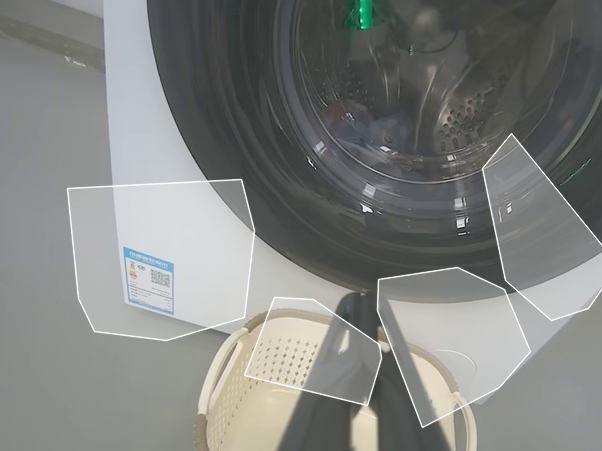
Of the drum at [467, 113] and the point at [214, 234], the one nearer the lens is the drum at [467, 113].
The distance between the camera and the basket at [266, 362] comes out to 54.3 cm.
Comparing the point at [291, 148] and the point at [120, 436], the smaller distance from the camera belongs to the point at [291, 148].
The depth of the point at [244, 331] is 46.1 cm.
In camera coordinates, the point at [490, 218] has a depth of 37.6 cm.
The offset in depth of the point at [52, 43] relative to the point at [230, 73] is 92.3 cm.
